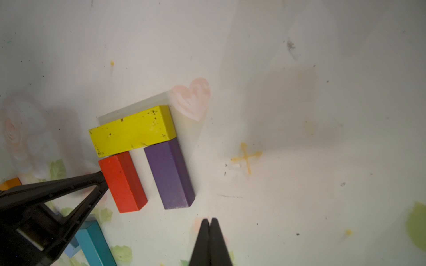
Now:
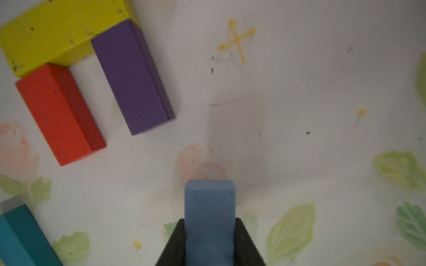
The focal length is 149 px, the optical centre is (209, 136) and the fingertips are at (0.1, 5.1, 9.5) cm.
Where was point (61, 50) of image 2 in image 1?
[125, 149]
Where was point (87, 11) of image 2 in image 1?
[143, 131]
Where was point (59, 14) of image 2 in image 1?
[126, 129]
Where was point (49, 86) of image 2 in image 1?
[117, 168]
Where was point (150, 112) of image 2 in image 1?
[177, 196]
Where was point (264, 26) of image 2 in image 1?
[269, 152]
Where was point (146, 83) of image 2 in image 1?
[177, 181]
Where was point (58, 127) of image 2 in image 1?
[120, 192]
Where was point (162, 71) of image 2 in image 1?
[189, 165]
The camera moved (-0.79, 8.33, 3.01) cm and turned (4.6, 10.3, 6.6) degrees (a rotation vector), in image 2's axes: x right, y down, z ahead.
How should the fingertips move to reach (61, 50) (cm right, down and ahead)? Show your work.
Same point in image 1: (125, 149)
Lens distortion: small
Corrected for the turn = (125, 149) rotated by (-4.6, -10.3, -6.6) degrees = (87, 176)
Parallax in y = 176 - 50 = 126 px
Pixels from centre = 176 - 136 = 40 px
Depth = (focal length * move down - pixels from centre * move ahead) / parallax = (149 * 8.33 - 40 * 3.01) / 126 = (1241.17 - 120.4) / 126 = 1120.77 / 126 = 8.9 cm
Right of the camera ≈ -8.8 cm
Down from the camera ≈ -4.8 cm
Offset = (right, down, depth) - fingertips = (-8.8, -4.8, 8.9) - (0.1, 5.1, 9.5) = (-8.9, -9.9, -0.6) cm
Between the fingers? no
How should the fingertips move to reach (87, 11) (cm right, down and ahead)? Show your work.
Same point in image 1: (143, 131)
Lens distortion: small
Corrected for the turn = (143, 131) rotated by (-4.6, -10.3, -6.6) degrees = (108, 153)
Parallax in y = 153 - 11 = 142 px
Pixels from centre = 153 - 136 = 17 px
Depth = (focal length * move down - pixels from centre * move ahead) / parallax = (149 * 8.33 - 17 * 3.01) / 142 = (1241.17 - 51.17) / 142 = 1190 / 142 = 8.4 cm
Right of the camera ≈ -6.8 cm
Down from the camera ≈ -6.6 cm
Offset = (right, down, depth) - fingertips = (-6.8, -6.6, 8.4) - (0.1, 5.1, 9.5) = (-6.9, -11.7, -1.1) cm
Between the fingers? no
